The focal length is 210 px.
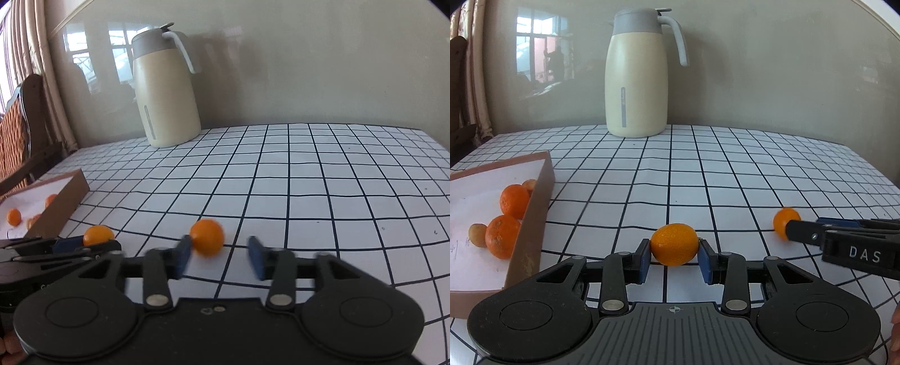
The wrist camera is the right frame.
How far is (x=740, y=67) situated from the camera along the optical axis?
0.436 metres

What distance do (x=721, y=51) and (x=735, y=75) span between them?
0.071 metres

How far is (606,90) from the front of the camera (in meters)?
0.366

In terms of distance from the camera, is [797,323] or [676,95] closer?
[797,323]

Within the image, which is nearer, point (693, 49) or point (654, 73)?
point (654, 73)

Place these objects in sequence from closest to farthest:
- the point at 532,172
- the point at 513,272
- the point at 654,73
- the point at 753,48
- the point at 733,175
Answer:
the point at 513,272 < the point at 532,172 < the point at 733,175 < the point at 654,73 < the point at 753,48

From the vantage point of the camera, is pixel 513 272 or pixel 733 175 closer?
pixel 513 272

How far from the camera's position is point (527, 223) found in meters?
0.139

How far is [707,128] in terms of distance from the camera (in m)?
0.478

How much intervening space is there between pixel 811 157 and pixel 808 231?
12.75 inches

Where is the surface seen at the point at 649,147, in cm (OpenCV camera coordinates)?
(-4.5, -8.5, 36.8)

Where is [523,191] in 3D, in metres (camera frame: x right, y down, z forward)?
(-0.166, -0.004, 0.186)

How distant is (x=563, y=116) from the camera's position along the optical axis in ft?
1.643

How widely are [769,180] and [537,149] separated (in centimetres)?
43.6

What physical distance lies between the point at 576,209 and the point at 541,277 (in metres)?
0.160

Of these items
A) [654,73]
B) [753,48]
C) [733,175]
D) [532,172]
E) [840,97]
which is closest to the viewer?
[532,172]

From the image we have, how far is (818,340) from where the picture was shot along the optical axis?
0.038 metres

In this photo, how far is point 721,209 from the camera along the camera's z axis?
9.05 inches

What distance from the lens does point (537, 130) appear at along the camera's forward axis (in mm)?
475

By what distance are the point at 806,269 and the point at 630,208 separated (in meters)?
0.190

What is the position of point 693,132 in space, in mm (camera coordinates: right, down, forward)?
(39, -136, 443)

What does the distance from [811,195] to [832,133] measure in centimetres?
44.1

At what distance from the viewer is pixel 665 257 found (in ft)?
0.444
